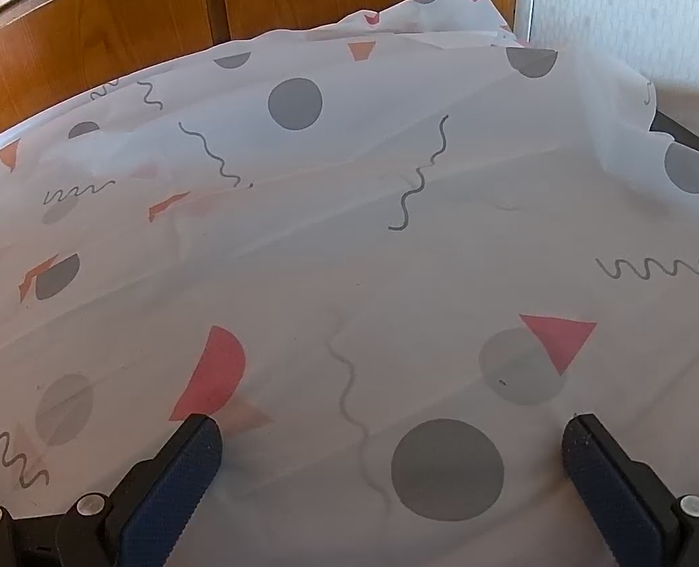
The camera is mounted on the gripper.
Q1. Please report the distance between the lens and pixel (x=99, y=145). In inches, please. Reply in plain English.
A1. Maybe 9.9 in.

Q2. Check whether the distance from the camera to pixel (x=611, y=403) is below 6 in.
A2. Yes.

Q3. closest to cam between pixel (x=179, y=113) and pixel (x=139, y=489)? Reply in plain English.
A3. Pixel (x=139, y=489) is the nearer one.

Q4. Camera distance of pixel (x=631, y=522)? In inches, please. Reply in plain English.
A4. Somewhere near 2.3 in.

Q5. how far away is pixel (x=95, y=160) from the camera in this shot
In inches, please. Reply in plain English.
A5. It's 9.8 in away.

